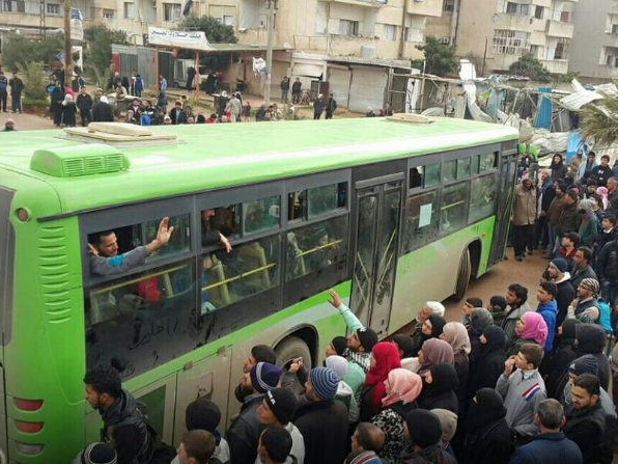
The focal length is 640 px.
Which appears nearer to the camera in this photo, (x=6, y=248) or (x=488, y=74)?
(x=6, y=248)

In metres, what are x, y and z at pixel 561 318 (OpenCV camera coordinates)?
(2.77, 0.94, 7.14)

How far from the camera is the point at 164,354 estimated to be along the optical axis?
4.61m

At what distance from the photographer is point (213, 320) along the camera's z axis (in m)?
5.03

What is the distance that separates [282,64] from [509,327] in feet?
118

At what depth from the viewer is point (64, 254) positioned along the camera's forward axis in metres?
3.79

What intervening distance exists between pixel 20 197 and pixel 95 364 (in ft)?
3.81

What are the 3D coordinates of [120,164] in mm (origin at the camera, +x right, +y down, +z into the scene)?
(-1276, -457, 4333)

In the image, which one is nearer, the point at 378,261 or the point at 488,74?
the point at 378,261

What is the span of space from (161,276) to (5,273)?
105cm

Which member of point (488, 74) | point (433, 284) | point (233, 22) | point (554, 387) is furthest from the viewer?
point (488, 74)

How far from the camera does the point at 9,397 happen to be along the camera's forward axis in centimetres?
389

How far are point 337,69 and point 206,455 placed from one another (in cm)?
3577

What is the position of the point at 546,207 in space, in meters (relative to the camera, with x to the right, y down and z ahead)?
(4.71, -0.49, 12.89)

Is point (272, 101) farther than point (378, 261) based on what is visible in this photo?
Yes

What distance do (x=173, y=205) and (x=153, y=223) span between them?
22cm

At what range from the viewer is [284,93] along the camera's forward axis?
118 ft

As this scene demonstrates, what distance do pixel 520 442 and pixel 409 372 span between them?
97cm

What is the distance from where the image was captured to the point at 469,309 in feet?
20.4

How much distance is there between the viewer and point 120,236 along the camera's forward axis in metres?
4.21

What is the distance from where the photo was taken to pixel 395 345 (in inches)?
204

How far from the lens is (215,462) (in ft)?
11.5

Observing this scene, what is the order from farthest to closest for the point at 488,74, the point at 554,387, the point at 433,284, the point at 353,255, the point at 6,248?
the point at 488,74 > the point at 433,284 > the point at 353,255 > the point at 554,387 > the point at 6,248
